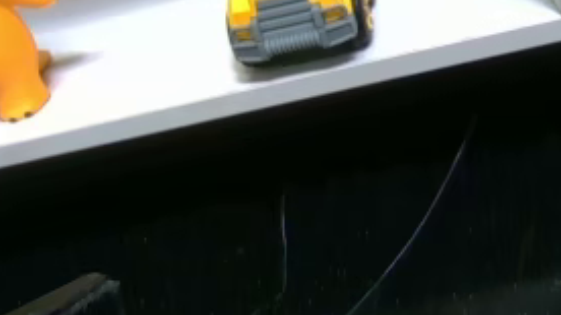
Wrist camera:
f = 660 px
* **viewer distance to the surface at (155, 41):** 0.391 meters.
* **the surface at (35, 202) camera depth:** 0.483 meters.
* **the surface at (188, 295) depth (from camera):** 0.352 meters.
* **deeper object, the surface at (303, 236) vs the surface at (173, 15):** The surface at (173, 15).
